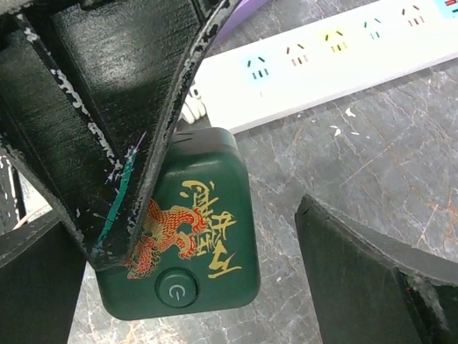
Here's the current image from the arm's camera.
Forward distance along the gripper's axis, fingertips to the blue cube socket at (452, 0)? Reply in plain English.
Along the gripper's pointing direction, the blue cube socket at (452, 0) lies ahead of the fingertips by 11.2 inches.

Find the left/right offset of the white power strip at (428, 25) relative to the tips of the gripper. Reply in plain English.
In the left-right direction, the white power strip at (428, 25) is displaced from the claw by 9.1 inches to the right.

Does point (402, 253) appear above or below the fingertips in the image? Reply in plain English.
In the image, point (402, 253) is below the fingertips.

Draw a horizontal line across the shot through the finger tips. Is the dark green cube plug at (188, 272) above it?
No.

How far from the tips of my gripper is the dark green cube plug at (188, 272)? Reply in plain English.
The straight-line distance between the gripper tips and the dark green cube plug at (188, 272) is 1.2 inches.

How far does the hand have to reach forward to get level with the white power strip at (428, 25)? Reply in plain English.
Depth-wise, along the approach, the white power strip at (428, 25) lies in front of the fingers by 10.2 inches.

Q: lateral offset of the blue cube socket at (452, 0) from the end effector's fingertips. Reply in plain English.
Measured left/right from the fingertips, the blue cube socket at (452, 0) sits 10.2 inches to the right.

